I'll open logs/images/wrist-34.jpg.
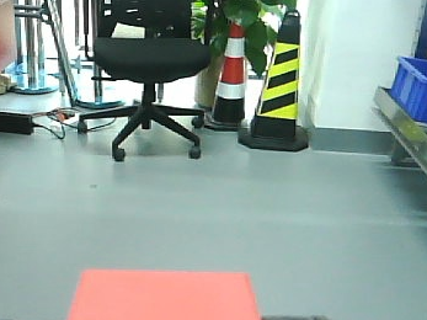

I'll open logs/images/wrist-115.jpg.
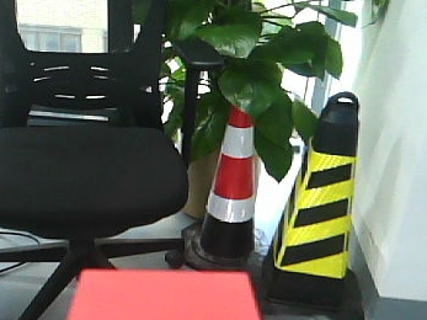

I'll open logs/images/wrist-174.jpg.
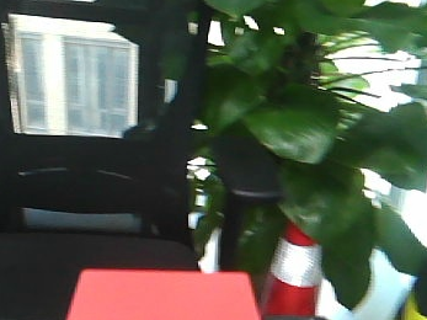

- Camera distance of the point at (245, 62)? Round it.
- roughly 1.1 meters
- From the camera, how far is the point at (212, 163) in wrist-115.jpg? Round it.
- roughly 2.0 meters
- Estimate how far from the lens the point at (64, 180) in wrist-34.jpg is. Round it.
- roughly 2.4 meters
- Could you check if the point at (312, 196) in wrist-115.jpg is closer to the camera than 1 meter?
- no
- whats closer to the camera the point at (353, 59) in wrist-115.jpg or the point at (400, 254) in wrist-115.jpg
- the point at (400, 254) in wrist-115.jpg
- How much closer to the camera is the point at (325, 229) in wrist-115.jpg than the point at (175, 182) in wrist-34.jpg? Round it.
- 0.9 meters
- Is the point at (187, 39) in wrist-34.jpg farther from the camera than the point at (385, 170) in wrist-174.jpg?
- yes
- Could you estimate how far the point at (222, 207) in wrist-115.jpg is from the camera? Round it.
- roughly 1.8 meters
